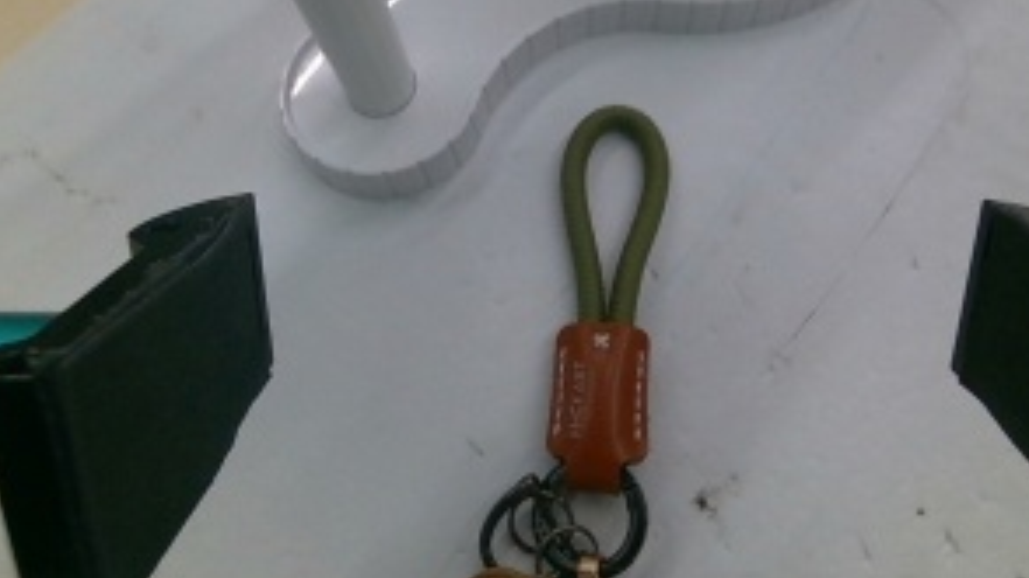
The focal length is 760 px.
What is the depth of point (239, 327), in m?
0.083
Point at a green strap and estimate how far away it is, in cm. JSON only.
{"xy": [621, 120], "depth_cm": 22.0}
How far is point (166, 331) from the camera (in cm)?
6.9
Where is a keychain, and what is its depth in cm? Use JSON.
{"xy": [600, 369], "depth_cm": 18.6}
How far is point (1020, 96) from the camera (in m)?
0.225
